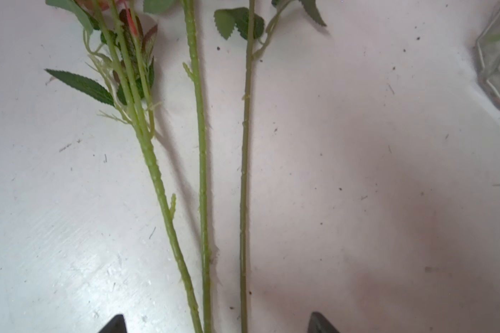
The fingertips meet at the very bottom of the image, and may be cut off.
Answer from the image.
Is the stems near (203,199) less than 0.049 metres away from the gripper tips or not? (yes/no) no
